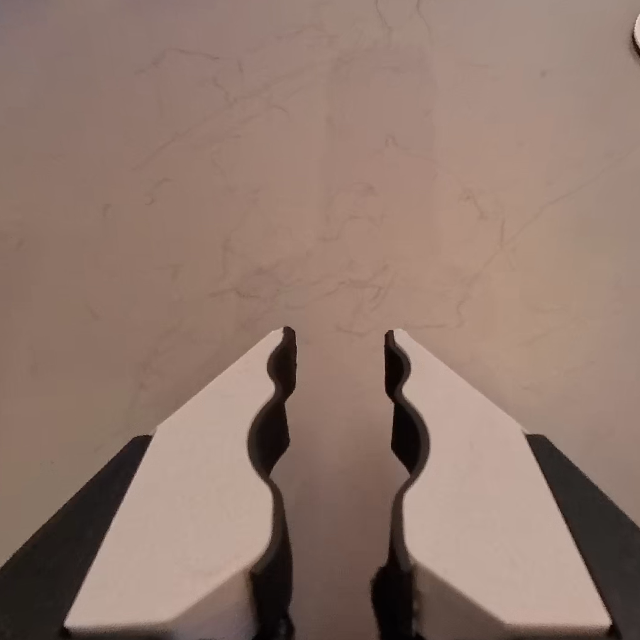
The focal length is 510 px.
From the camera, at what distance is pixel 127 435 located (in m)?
0.18

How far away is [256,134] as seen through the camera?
0.25 metres

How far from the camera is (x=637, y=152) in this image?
0.22 m

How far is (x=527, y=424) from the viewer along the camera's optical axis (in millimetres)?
167

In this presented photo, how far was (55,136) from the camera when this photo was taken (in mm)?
266

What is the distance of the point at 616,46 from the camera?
0.26 meters

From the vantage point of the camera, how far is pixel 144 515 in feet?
0.25

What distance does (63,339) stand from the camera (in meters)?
0.20

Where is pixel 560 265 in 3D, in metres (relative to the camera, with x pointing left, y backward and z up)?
(-0.095, -0.198, 0.019)

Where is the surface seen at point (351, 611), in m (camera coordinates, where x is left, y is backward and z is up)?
(-0.010, -0.143, -0.089)

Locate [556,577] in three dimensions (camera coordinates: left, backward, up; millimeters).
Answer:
(-32, -63, -35)

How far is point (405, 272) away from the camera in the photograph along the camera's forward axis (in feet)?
0.67
